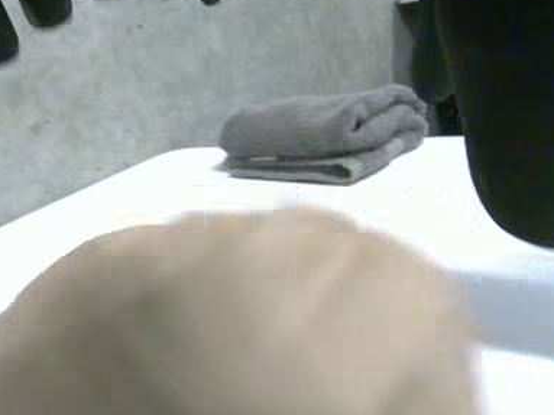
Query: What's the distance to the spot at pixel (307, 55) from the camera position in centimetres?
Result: 128.0
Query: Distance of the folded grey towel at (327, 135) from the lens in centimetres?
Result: 59.1
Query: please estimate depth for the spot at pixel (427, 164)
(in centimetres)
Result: 60.0
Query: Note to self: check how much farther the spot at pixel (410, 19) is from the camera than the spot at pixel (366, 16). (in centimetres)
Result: 22.7
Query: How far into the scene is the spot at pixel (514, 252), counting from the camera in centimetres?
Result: 40.1
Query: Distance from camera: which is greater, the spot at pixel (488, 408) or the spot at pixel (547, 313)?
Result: spot at pixel (547, 313)
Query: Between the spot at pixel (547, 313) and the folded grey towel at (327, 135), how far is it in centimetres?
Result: 30.7
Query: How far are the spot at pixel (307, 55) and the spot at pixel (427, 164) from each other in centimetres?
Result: 74.7
